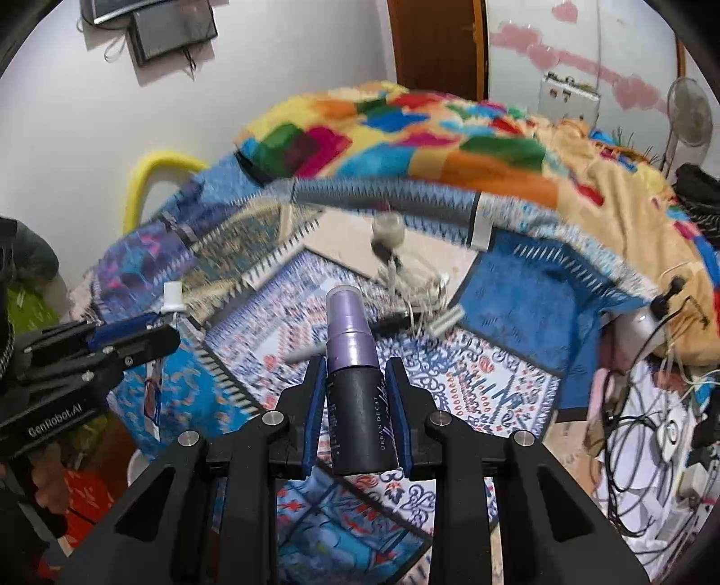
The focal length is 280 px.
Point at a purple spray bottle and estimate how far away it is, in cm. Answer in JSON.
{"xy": [358, 374], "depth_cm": 9.6}
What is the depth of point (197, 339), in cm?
27.5
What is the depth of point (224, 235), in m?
0.407
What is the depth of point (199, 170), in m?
1.019
